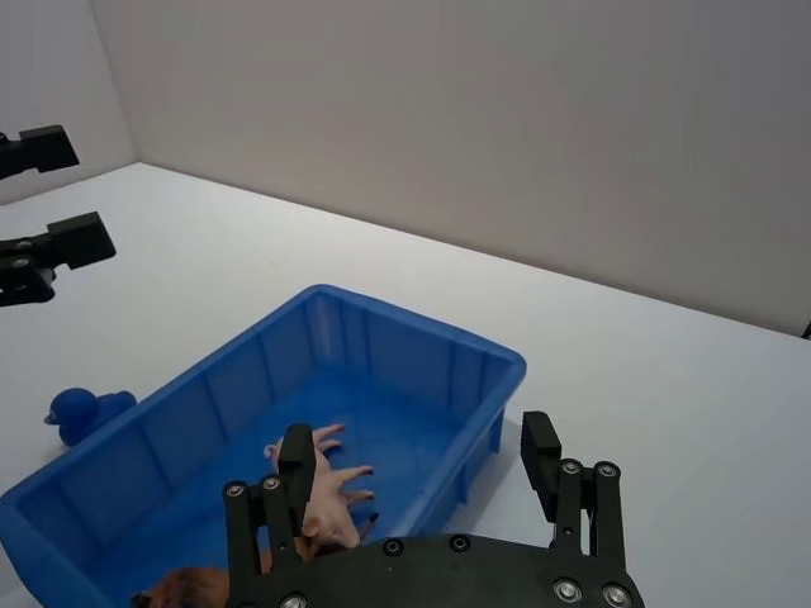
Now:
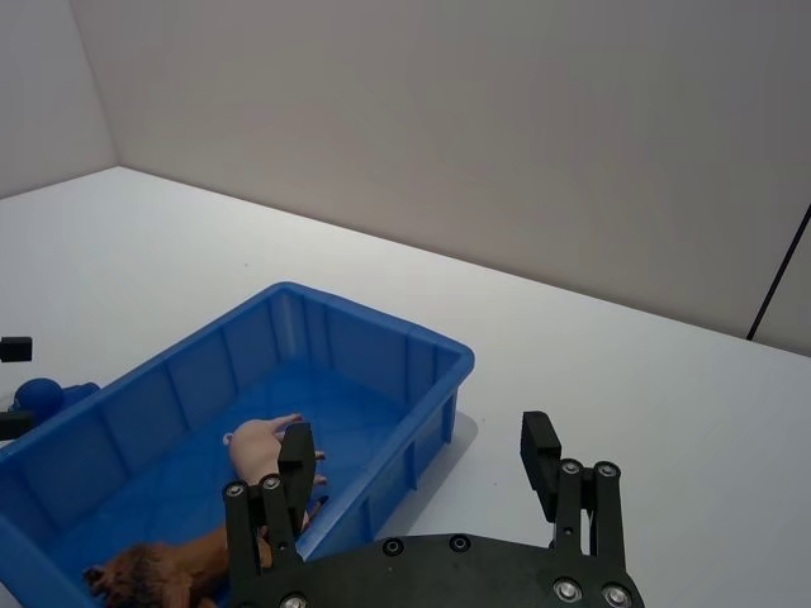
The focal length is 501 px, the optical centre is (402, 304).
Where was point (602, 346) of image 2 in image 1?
[650, 346]
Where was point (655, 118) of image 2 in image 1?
[709, 105]
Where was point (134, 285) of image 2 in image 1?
[162, 287]
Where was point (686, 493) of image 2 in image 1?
[755, 507]
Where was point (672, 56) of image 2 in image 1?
[730, 37]
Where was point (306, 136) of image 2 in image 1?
[332, 130]
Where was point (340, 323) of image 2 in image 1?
[380, 328]
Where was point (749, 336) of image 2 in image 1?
[806, 334]
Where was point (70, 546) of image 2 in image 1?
[113, 565]
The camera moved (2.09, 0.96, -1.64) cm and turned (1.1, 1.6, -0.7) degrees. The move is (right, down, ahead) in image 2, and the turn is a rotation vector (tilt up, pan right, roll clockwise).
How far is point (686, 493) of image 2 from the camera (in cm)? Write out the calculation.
Match in image 1: (755, 507)
Lens distortion: small
Corrected for the turn = (755, 507) rotated by (-1.1, -1.6, 0.7) degrees = (735, 518)
Shift in x = 735 - 686 = 49 px
Pixels from centre = 735 - 402 = 333 px
Depth = (focal length × move right - pixels from centre × move ahead) / shift = (501 × 2.09 - 333 × (-1.64)) / 49 = (1047.09 - (-546.12)) / 49 = 1593.21 / 49 = 32.5 cm
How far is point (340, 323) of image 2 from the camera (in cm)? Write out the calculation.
Match in image 1: (380, 328)
Lens distortion: small
Corrected for the turn = (380, 328) rotated by (-1.1, -1.6, 0.7) degrees = (366, 337)
Shift in x = 366 - 340 = 26 px
Pixels from centre = 366 - 402 = -36 px
Depth = (focal length × move right - pixels from centre × move ahead) / shift = (501 × 2.09 - (-36) × (-1.64)) / 26 = (1047.09 - 59.04) / 26 = 988.05 / 26 = 38.0 cm
